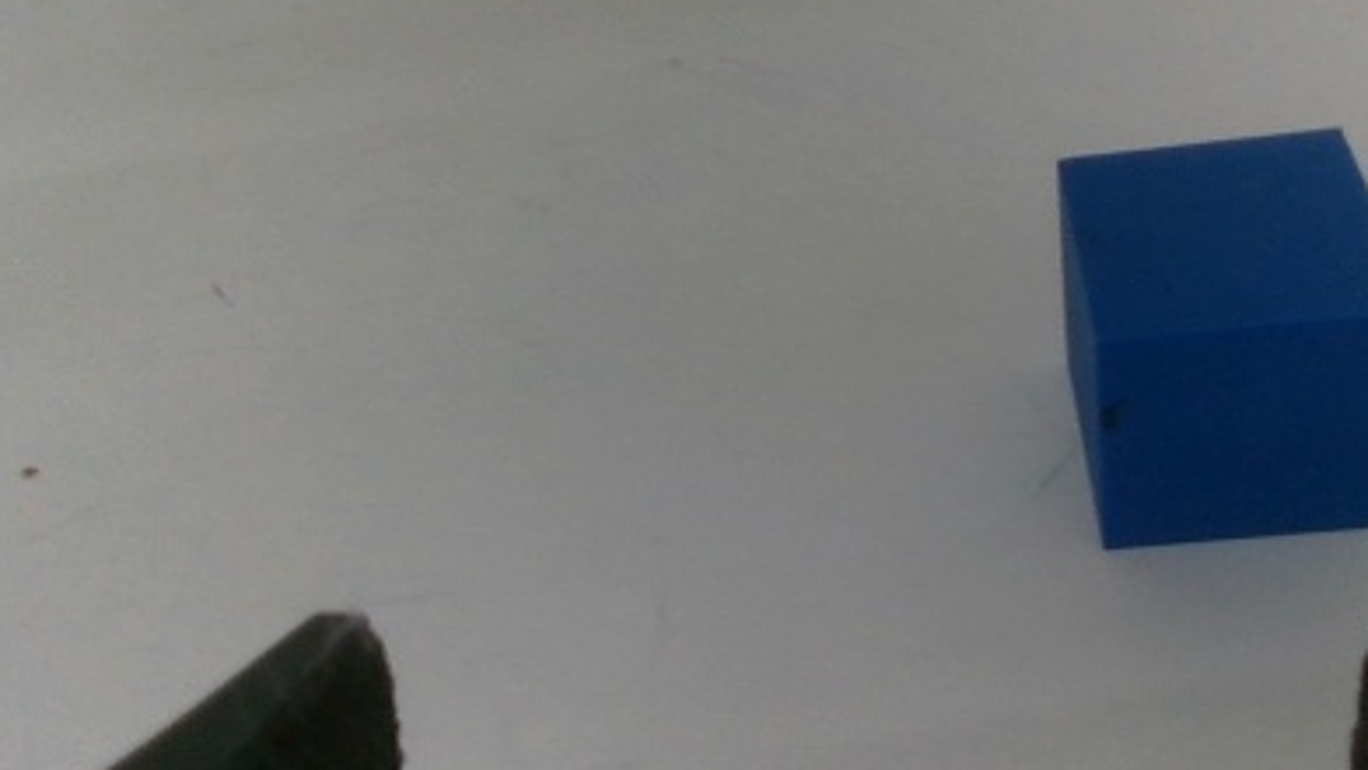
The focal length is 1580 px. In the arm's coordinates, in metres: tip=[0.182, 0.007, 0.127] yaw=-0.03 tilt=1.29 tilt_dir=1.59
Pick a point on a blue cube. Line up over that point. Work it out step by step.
Blue cube: at (1236, 337)
Spot straight below the gripper: below the picture
Error right in the picture: about 0.052 m
Error up in the picture: about 0.121 m
Picture right, in the arm's axes = (cos(yaw), sin(yaw)) = (cos(-0.03), sin(-0.03)) = (1.000, -0.030)
Picture up, in the arm's axes = (-sin(yaw), cos(yaw)) = (0.030, 1.000)
Move = error right * picture right + error up * picture up = 0.052 * (1.000, -0.030) + 0.121 * (0.030, 1.000) = (0.056, 0.119) m
Target = tip + move = (0.182, 0.007) + (0.056, 0.119) = (0.238, 0.126) m
Length of the move = sqrt(0.056^2 + 0.119^2) = 0.132 m
Already lined up (within 0.02 m)? 0.132 >= 0.02, so no
